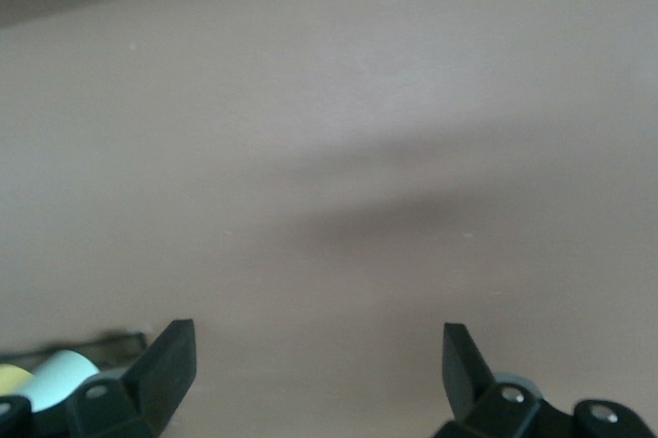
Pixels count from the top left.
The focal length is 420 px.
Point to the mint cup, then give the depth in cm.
(x=54, y=375), 43.6 centimeters
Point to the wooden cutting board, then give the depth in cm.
Not in view
